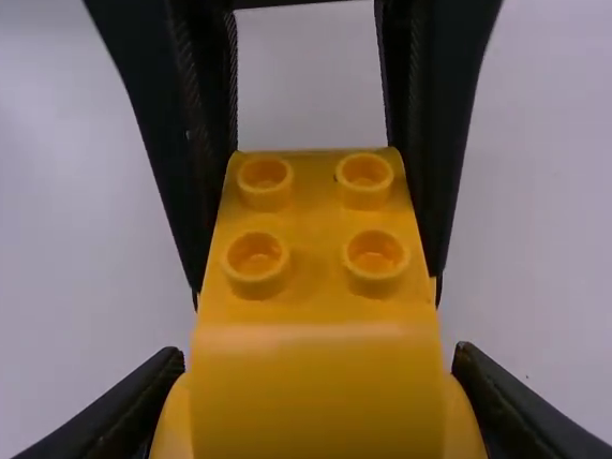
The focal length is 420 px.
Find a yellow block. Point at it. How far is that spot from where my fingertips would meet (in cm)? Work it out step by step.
Where the fingertips would meet: pixel (316, 369), depth ≈ 9.5 cm
Yellow block: pixel (317, 366), depth ≈ 5.4 cm
Forward = object depth - fingertip depth = 5.4 - 9.5 = -4.1 cm
Right of the fingertips ≈ 0.0 cm
Down from the fingertips ≈ -1.5 cm
Straight-line distance = sqrt(forward^2 + right^2 + down^2) = sqrt((-4.1)^2 + 0.0^2 + (-1.5)^2) = 4.4 cm
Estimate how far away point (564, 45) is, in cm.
23.0
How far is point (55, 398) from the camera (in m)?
0.10
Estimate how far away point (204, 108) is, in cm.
7.5
